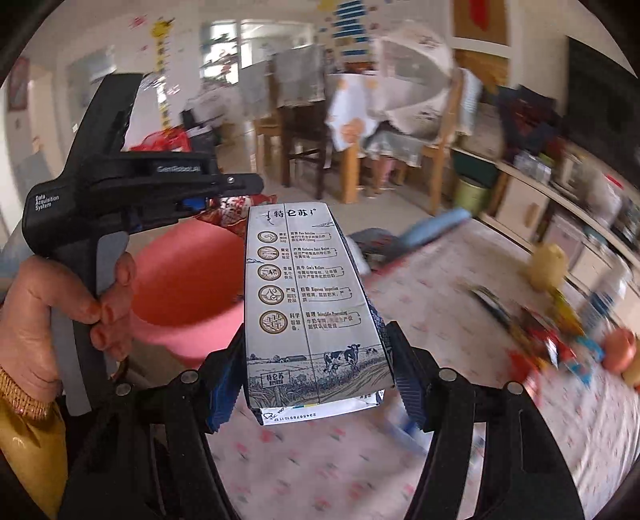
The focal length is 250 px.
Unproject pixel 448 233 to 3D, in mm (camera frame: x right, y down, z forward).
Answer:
(225, -57, 394)

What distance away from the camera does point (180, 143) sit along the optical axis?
7.268 feet

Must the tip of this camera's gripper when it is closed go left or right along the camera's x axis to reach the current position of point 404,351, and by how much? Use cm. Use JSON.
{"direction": "right", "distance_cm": 3.0}

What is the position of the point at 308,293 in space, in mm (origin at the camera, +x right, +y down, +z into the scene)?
(-6, 12, 104)

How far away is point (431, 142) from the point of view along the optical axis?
109.8 cm

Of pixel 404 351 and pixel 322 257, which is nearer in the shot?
pixel 404 351

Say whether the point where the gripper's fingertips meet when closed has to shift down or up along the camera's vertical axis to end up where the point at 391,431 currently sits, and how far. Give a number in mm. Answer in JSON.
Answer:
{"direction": "down", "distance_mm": 103}

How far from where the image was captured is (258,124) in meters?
1.581

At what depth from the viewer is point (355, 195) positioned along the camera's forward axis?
1407mm

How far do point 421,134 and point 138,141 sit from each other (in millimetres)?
2978

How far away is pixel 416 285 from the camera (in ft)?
0.976

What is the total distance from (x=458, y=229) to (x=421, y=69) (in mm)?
1085

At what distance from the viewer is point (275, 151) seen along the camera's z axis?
200.5 cm

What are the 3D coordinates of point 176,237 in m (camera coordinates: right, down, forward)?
(-0.209, -0.041, 0.308)

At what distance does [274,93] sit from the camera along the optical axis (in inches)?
46.08

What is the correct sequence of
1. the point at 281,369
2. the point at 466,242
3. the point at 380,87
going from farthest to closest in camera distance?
the point at 380,87 → the point at 466,242 → the point at 281,369

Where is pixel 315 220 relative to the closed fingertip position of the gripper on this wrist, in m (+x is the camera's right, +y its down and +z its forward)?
(-0.005, -0.064, 0.020)

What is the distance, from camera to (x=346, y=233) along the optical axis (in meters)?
1.199

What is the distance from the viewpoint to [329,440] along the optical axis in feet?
0.533

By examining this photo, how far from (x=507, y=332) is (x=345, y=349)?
27.0cm

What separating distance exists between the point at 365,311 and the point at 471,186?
147.2 centimetres

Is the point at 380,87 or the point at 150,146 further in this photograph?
the point at 150,146

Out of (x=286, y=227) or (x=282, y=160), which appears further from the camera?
(x=282, y=160)

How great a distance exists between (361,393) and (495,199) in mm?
1465

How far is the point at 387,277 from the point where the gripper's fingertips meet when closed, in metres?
0.198

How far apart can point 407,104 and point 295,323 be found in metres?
1.271

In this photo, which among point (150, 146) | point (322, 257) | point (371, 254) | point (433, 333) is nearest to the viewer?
point (322, 257)
